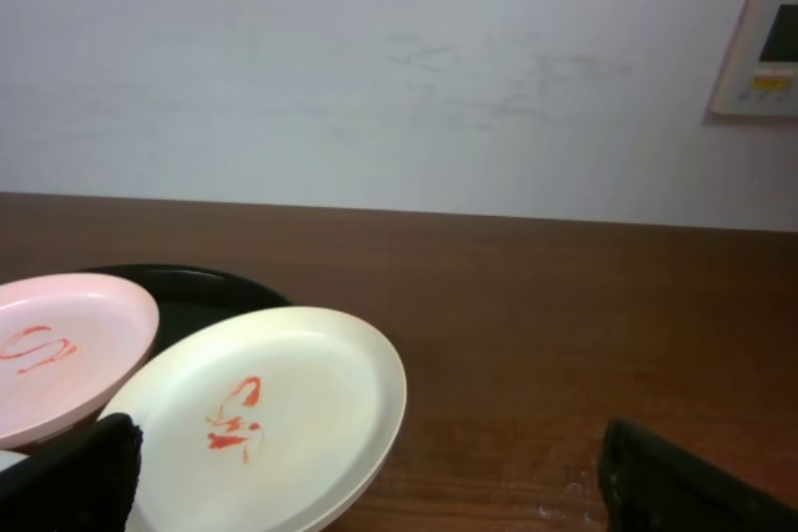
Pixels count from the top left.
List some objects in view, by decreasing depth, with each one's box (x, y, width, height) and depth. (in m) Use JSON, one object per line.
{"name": "black round tray", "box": [81, 265, 210, 93], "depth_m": 0.434}
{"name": "white plate", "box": [102, 307, 304, 225], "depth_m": 0.289}

